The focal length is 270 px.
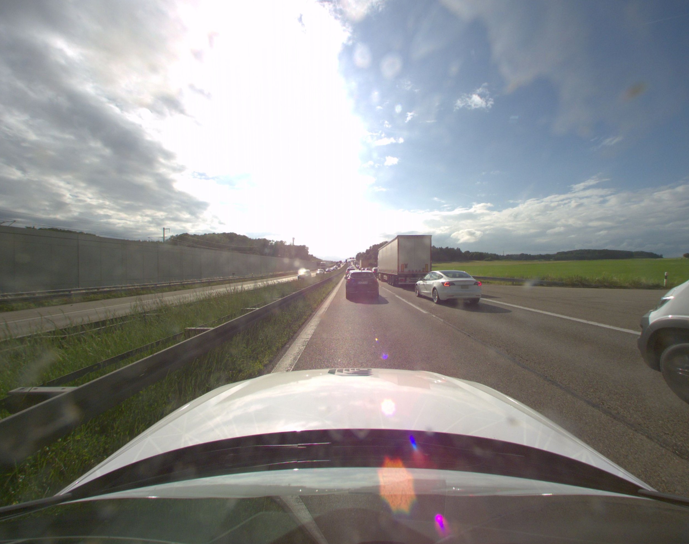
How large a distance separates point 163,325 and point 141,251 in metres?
35.3

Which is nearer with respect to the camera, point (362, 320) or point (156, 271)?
point (362, 320)

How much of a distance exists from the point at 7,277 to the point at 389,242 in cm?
2921

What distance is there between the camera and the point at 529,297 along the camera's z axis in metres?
13.2

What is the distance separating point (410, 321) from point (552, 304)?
22.9ft

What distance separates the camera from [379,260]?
33.1 meters

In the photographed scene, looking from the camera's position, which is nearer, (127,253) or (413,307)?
(413,307)

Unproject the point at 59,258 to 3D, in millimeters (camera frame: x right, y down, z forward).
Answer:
(-24348, -1122, 23071)

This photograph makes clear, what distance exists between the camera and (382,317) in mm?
8378

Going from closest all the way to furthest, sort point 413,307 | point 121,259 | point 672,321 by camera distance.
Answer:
point 672,321, point 413,307, point 121,259

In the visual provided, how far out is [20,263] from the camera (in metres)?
20.3

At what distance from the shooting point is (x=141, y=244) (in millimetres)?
32065

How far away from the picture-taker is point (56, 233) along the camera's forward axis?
22819mm

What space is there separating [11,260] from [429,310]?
96.3ft

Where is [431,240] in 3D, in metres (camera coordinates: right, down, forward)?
(6.60, -2.34, 20.14)

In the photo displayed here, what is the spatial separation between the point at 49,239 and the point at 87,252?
3360 millimetres

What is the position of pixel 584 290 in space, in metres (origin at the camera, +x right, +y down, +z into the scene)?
(15.42, 1.13, 17.02)

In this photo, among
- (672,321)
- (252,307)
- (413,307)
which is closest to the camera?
(672,321)

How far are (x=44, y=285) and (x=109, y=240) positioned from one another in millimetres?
7277

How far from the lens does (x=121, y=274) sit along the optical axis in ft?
96.0

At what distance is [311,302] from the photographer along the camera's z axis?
10.8 metres

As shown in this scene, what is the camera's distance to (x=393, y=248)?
22350mm

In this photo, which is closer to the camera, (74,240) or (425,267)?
(425,267)
